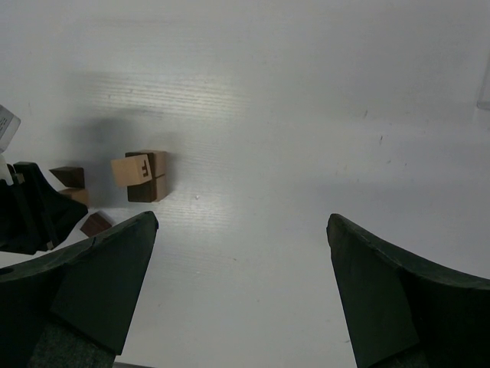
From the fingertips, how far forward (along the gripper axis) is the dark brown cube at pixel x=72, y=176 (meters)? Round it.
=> 0.17 m
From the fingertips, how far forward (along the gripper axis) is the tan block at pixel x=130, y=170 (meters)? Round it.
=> 0.13 m
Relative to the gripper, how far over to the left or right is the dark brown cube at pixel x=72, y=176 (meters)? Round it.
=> 0.23 m left
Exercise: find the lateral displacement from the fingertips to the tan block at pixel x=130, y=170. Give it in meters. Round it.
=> 0.13 m left
